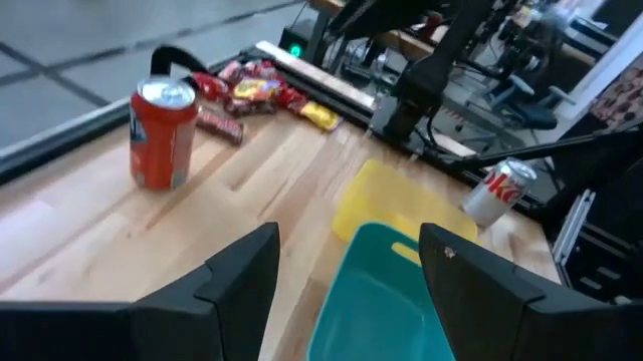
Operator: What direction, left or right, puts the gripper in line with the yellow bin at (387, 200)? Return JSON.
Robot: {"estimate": "right"}
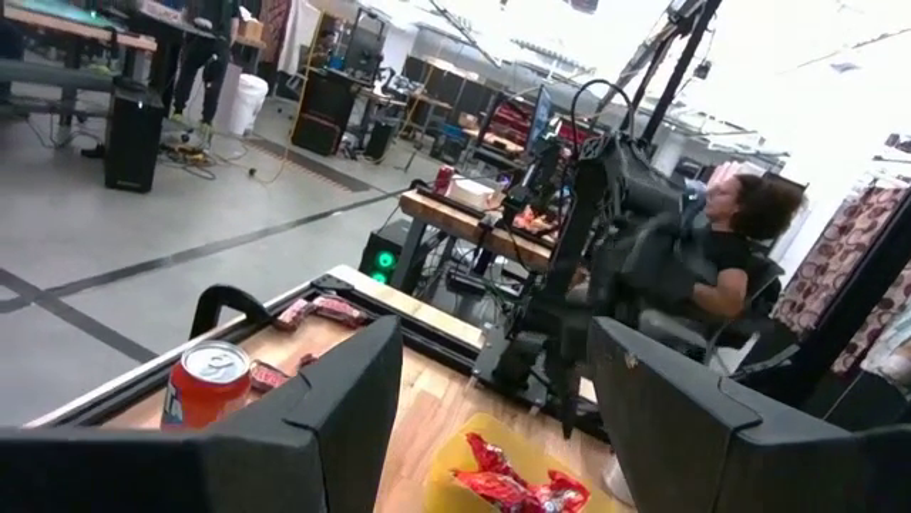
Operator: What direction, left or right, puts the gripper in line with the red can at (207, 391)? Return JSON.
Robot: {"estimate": "left"}
